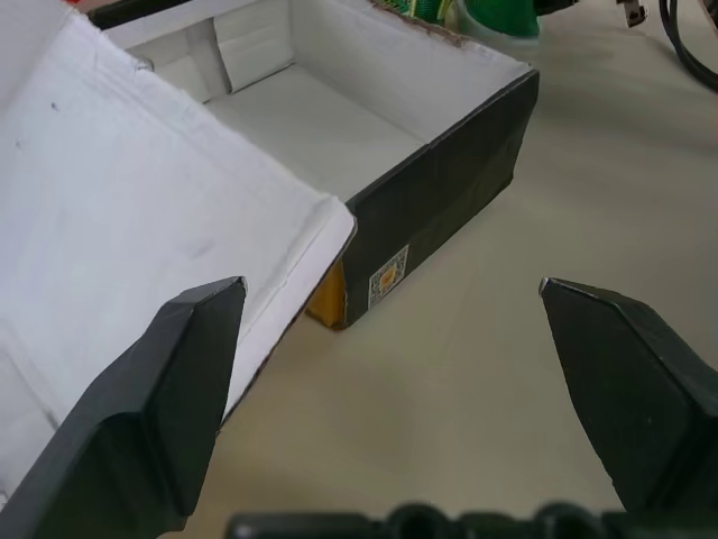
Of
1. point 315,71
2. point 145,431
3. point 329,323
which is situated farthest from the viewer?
point 315,71

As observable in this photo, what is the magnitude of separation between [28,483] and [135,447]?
0.040ft

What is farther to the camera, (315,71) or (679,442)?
(315,71)

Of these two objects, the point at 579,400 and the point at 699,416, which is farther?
the point at 579,400

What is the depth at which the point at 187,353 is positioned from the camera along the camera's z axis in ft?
0.23

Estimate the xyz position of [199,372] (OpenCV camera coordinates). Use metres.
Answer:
(-0.027, 0.017, 0.075)

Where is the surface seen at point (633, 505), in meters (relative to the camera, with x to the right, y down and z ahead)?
(0.043, 0.037, 0.069)

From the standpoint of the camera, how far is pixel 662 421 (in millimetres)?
66

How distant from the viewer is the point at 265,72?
0.28m

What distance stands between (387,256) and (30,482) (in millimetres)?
142

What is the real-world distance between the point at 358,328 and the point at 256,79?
0.18 metres

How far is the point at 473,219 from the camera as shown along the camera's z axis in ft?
0.75

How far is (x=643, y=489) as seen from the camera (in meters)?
0.07

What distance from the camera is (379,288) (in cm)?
19.4

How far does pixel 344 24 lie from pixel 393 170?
0.14m

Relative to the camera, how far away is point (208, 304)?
7.8 centimetres

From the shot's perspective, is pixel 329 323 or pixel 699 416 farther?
pixel 329 323

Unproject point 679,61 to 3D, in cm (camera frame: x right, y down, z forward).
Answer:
(24.2, -16.0, 33.0)

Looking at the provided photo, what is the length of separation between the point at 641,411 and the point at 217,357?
0.242 ft

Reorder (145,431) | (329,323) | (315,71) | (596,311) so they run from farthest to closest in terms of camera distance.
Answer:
(315,71) > (329,323) > (596,311) > (145,431)

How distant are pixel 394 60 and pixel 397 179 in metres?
0.12

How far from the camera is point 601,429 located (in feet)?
0.26

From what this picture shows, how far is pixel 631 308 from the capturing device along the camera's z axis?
0.08 meters
